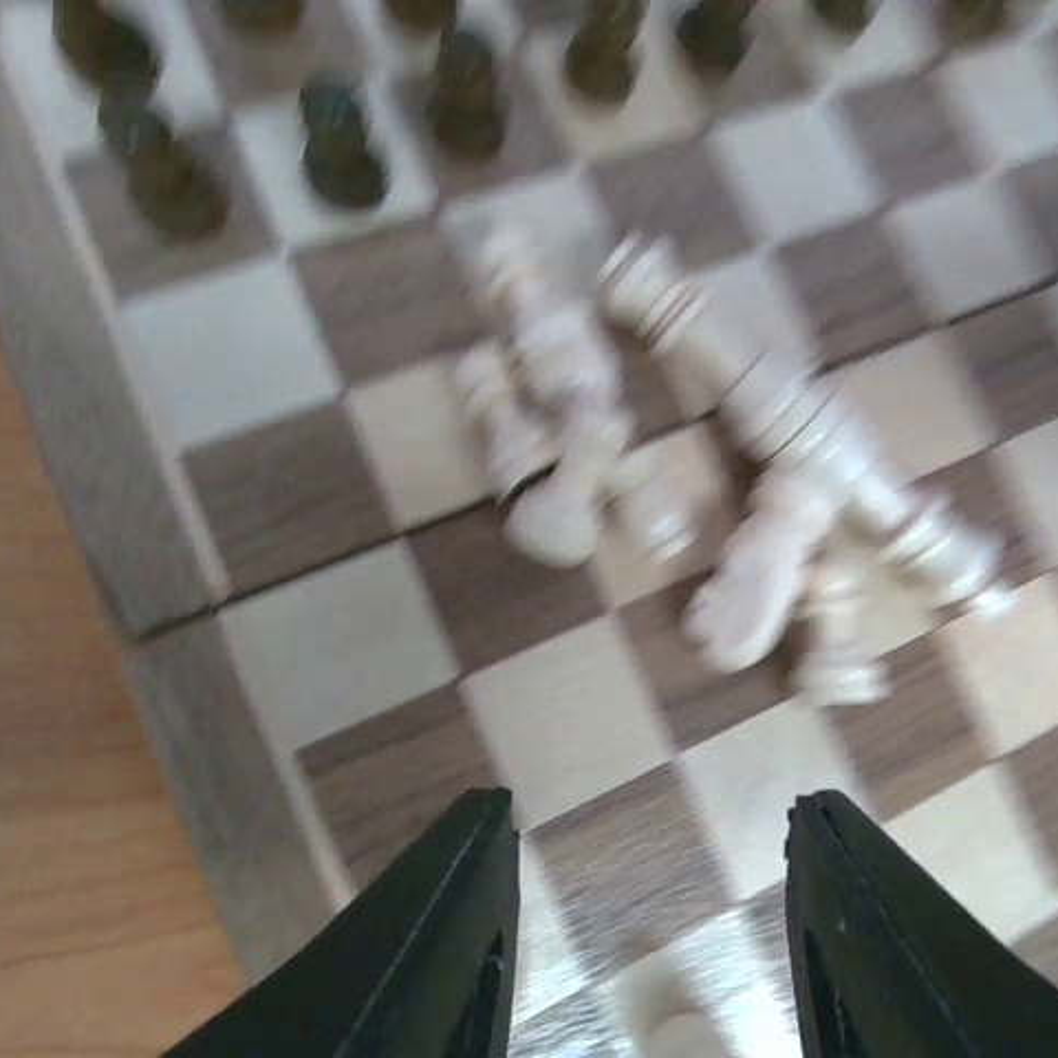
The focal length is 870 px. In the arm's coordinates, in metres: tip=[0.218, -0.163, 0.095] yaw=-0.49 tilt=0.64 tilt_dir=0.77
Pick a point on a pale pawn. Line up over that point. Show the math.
Pale pawn: at (834, 673)
Going straight down, the gripper lands at: (579, 780)
Gap right in the picture ≈ 0.046 m
Gap up in the picture ≈ 0.019 m
Picture right, in the arm's axes = (cos(yaw), sin(yaw)) = (cos(-0.49), sin(-0.49)) = (0.882, -0.471)
Picture up, in the arm's axes = (-sin(yaw), cos(yaw)) = (0.471, 0.882)
Move = gap right × picture right + gap up × picture up = 0.046 × (0.882, -0.471) + 0.019 × (0.471, 0.882) = (0.050, -0.005) m
New position = tip + move = (0.218, -0.163) + (0.050, -0.005) = (0.268, -0.168) m
Length of the move = √(0.050² + (-0.005)²) = 0.050 m
Lined up before moving (within 0.02 m)? 0.050 ≥ 0.02, so no
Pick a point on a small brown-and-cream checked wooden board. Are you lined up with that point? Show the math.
Small brown-and-cream checked wooden board: at (1010, 236)
Going straight down, the gripper lands at: (579, 780)
Gap right in the picture ≈ 0.099 m
Gap up in the picture ≈ 0.118 m
Picture right, in the arm's axes = (cos(yaw), sin(yaw)) = (cos(-0.49), sin(-0.49)) = (0.882, -0.471)
Picture up, in the arm's axes = (-sin(yaw), cos(yaw)) = (0.471, 0.882)
Move = gap right × picture right + gap up × picture up = 0.099 × (0.882, -0.471) + 0.118 × (0.471, 0.882) = (0.143, 0.057) m
New position = tip + move = (0.218, -0.163) + (0.143, 0.057) = (0.361, -0.106) m
Length of the move = √(0.143² + 0.057²) = 0.154 m
Lined up (within 0.02 m)? 0.154 ≥ 0.02, so no
